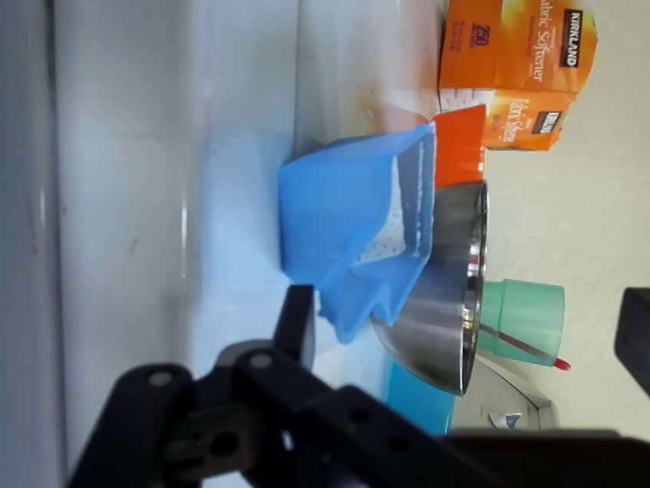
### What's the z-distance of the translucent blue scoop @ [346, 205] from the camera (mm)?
187

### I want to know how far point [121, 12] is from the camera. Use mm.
139

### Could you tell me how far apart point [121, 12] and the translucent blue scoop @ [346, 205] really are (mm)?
86

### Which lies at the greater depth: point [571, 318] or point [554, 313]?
point [571, 318]

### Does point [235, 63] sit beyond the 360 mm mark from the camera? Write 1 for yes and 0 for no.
0

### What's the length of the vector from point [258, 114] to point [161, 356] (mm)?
79

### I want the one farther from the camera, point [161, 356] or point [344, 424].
point [161, 356]

